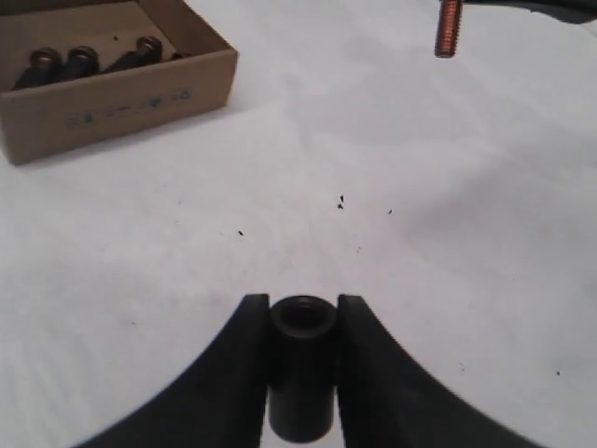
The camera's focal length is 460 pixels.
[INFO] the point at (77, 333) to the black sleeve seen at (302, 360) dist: 6.9 in
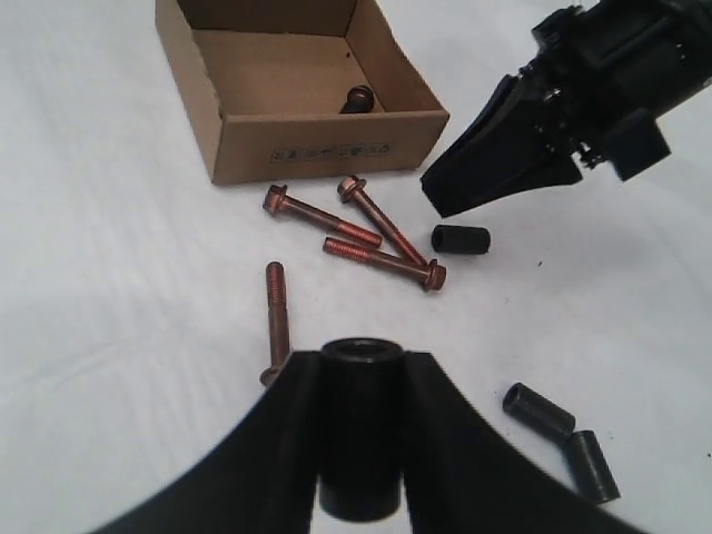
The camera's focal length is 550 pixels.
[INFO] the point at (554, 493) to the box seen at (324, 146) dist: 11.0 in
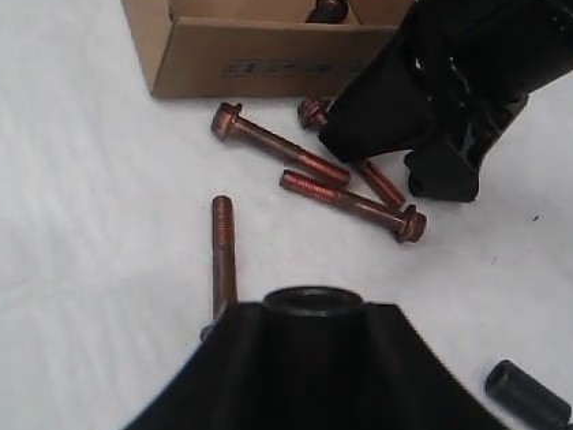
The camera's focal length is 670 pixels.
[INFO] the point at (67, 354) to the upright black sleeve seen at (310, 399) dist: 6.6 in
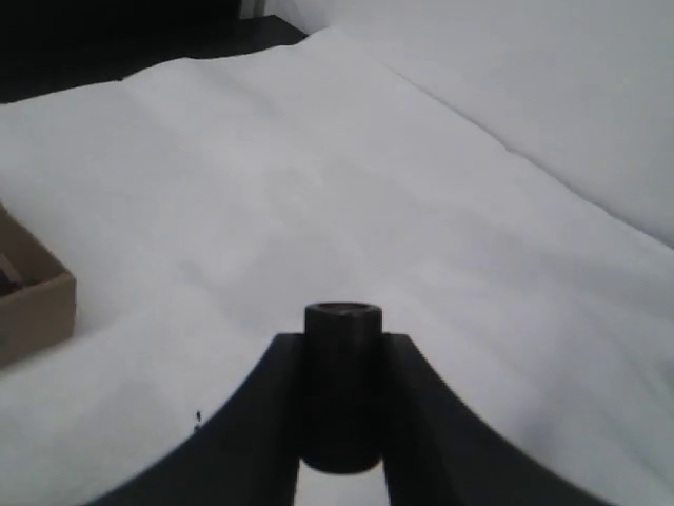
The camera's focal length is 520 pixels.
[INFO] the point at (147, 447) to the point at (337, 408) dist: 8.2 in
